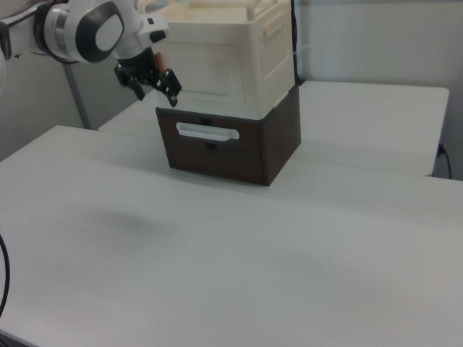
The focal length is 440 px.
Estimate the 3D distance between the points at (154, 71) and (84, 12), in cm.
22.4
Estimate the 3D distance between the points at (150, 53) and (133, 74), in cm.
5.5
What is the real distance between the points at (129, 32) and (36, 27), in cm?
16.5
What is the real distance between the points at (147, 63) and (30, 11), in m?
0.23
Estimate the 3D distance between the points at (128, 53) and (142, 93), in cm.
19.1
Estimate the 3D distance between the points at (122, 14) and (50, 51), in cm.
14.7
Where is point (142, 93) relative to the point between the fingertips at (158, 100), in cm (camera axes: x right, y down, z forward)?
-3.9, -1.9, 1.2
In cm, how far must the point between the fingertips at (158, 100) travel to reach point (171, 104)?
5.0
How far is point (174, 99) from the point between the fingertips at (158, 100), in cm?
6.0
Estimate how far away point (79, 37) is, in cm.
74.1
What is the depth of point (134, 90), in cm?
103.3
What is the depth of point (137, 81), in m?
0.98
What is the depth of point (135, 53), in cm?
88.1
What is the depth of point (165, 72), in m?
0.94
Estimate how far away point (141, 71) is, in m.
0.92
